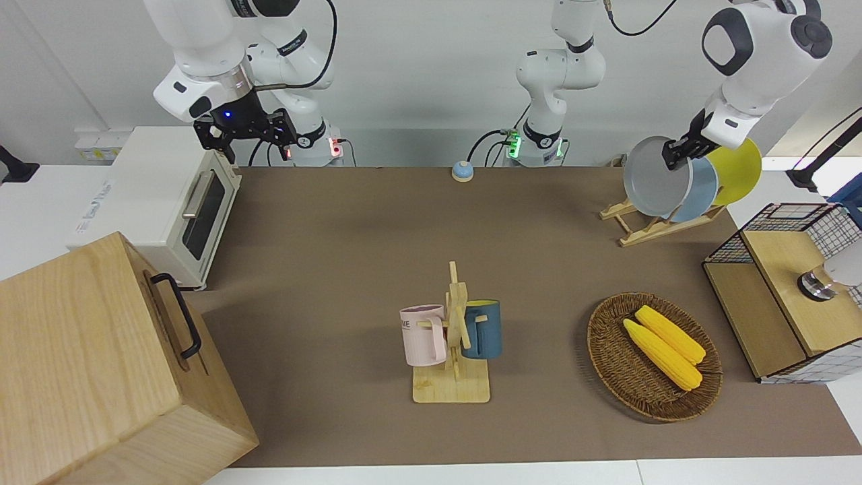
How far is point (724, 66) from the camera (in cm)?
69.7
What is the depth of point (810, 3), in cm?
67.8
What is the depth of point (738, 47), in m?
0.667
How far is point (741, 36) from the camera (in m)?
0.663
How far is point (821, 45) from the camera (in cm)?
60.5
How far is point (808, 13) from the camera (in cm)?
67.5
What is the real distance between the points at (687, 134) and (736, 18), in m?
0.215
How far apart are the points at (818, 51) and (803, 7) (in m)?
0.131
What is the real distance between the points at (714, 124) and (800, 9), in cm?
21.0
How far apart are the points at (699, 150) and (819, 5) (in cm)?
28.0
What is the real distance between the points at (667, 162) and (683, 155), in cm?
4.8
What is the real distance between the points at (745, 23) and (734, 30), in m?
0.016
